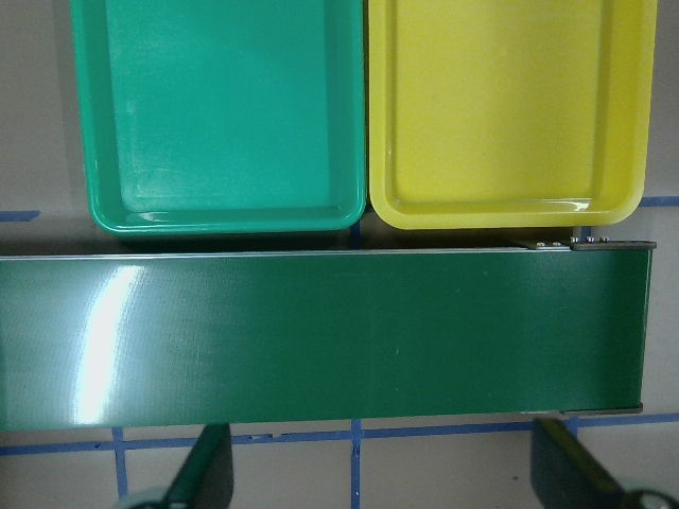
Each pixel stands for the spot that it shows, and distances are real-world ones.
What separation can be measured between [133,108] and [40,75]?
0.285ft

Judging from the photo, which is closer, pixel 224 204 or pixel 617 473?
pixel 224 204

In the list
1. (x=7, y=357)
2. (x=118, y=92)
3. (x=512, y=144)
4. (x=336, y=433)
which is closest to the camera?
(x=7, y=357)

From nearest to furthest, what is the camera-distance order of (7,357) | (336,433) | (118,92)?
1. (7,357)
2. (118,92)
3. (336,433)

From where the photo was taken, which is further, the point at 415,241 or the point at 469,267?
the point at 415,241

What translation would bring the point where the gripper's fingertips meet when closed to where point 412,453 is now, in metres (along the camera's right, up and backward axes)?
(0.063, -0.155, -0.367)

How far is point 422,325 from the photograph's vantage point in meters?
0.43

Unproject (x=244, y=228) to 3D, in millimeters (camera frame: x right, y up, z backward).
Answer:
(-90, 24, -455)

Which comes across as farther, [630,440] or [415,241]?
[630,440]

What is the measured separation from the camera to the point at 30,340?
16.32 inches

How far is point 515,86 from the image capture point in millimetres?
472

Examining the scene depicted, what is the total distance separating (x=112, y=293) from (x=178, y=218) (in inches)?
3.67

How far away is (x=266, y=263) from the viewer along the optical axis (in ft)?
1.36

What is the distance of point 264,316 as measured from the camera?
16.62 inches

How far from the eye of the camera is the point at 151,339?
1.379ft

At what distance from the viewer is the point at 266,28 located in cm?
45.0

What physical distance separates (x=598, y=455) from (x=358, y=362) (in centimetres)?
31.8

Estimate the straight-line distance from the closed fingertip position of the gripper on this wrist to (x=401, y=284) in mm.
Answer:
268

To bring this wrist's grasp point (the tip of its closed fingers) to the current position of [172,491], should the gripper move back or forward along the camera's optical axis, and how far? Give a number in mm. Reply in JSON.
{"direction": "back", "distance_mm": 49}

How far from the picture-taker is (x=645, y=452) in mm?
545

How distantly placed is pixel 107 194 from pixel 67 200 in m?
0.05

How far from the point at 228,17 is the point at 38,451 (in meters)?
0.47

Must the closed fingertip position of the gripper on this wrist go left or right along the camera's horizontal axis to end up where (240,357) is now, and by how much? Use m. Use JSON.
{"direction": "left", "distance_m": 0.099}

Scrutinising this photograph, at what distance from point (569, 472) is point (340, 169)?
1.245ft

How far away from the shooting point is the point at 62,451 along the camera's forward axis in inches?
19.88

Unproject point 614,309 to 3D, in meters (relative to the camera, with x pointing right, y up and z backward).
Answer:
(0.243, -0.049, -0.438)

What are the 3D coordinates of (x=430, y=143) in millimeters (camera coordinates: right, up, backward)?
(85, 107, -476)
